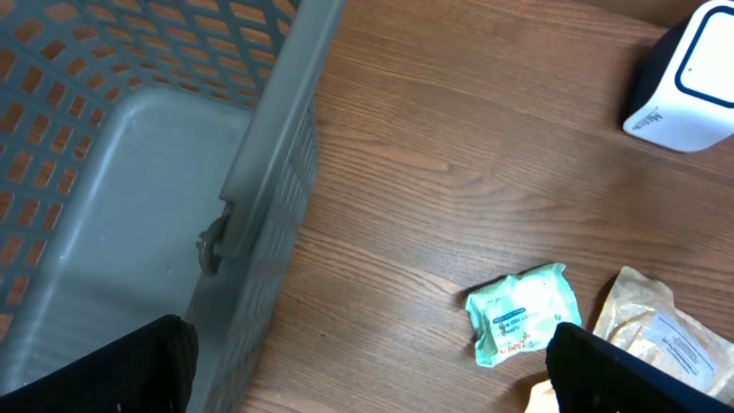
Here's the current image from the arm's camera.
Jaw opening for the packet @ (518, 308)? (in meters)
0.075 m.
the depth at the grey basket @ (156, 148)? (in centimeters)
39.6 cm.
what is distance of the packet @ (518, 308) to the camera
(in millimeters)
366 mm.
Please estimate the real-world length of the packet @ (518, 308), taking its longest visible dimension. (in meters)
0.106 m.
